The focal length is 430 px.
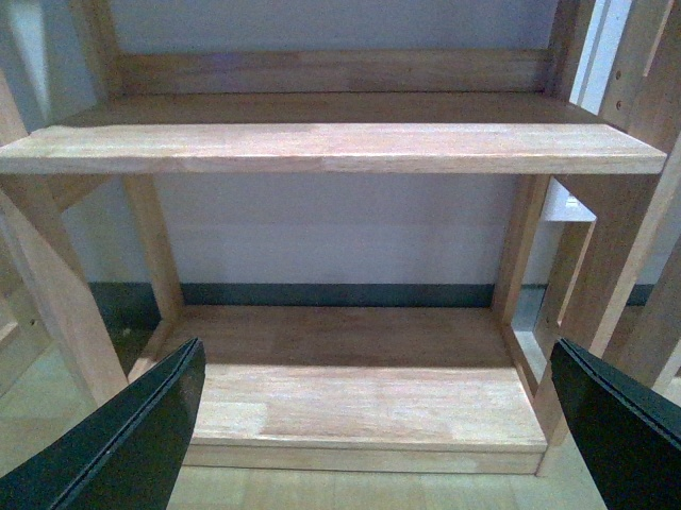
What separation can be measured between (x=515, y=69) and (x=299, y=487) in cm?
65.8

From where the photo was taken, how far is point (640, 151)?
0.352 metres

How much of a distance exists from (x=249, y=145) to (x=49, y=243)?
0.246 m

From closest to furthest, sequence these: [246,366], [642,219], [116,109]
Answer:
[642,219], [116,109], [246,366]

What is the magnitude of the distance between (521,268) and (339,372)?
0.347 metres

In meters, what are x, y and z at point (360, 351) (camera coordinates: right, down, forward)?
(0.033, 0.157, 0.731)

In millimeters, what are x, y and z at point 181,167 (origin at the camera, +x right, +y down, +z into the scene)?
(-139, -81, 369)

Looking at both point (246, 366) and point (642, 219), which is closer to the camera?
point (642, 219)

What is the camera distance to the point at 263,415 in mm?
627

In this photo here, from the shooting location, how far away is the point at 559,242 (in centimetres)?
70.1

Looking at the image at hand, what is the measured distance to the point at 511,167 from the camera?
1.186 ft

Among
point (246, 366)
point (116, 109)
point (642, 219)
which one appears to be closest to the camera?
point (642, 219)

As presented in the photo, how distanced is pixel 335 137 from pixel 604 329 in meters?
0.341

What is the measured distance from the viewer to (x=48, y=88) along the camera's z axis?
55.8 cm

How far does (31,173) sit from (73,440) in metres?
0.399

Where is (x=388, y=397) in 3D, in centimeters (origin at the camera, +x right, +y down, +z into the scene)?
(7.4, 21.2, 65.1)

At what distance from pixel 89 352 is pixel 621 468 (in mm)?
576

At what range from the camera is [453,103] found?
0.524 m

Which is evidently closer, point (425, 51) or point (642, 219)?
point (642, 219)

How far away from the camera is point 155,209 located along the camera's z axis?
0.705 metres

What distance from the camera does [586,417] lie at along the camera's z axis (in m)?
0.086

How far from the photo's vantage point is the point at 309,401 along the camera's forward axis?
0.647 m
